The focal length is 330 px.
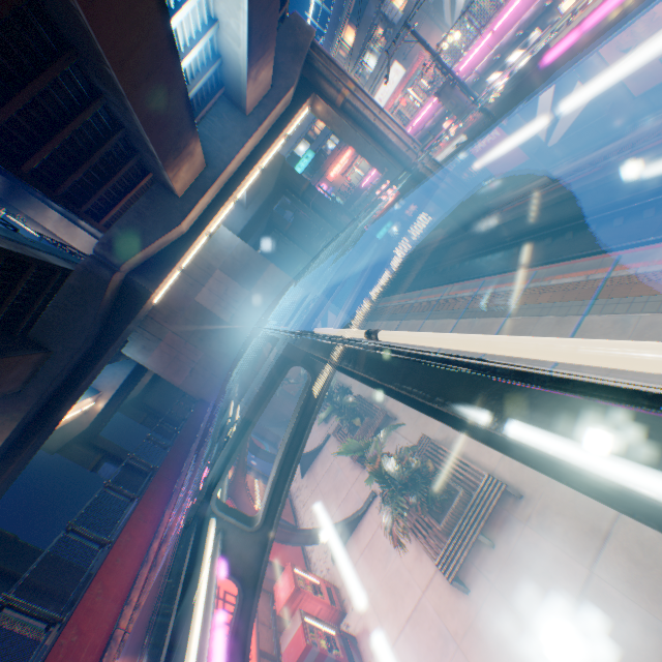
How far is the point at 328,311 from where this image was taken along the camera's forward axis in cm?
2762

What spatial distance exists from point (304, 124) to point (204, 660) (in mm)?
58444

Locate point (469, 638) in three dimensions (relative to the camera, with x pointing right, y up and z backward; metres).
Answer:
(3.00, -6.69, -7.19)

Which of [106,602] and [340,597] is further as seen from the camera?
[340,597]

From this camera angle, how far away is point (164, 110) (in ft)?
35.1

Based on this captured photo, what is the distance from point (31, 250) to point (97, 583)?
1236 cm

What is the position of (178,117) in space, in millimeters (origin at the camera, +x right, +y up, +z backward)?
(-5358, 7502, -11625)

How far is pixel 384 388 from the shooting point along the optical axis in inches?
87.5

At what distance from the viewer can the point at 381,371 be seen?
1714mm

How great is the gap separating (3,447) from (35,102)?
1428cm

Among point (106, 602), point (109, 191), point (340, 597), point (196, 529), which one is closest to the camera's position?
point (196, 529)

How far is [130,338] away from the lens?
2477cm

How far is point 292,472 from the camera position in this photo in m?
4.71

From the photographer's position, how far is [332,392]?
16703mm

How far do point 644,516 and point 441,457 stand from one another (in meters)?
10.5

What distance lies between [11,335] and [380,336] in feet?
58.1

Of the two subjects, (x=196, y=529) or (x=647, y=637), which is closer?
(x=196, y=529)

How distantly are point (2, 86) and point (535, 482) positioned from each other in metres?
16.0

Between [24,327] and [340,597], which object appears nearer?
[340,597]

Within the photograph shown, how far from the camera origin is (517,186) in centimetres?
1934

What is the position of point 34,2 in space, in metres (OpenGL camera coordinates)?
(-6.48, 7.18, -7.23)

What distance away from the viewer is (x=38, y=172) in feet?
34.4

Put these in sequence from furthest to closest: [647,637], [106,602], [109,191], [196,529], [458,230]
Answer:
[458,230] > [109,191] > [106,602] > [647,637] > [196,529]
